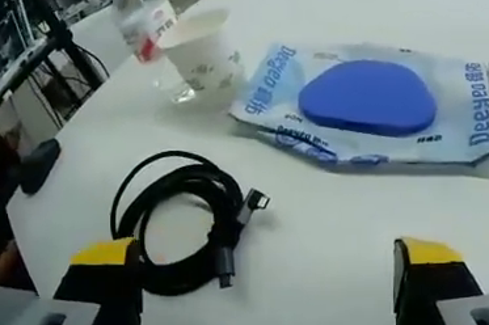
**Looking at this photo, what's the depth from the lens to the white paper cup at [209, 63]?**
I'd say 23.4 cm.

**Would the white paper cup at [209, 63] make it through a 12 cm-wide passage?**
yes

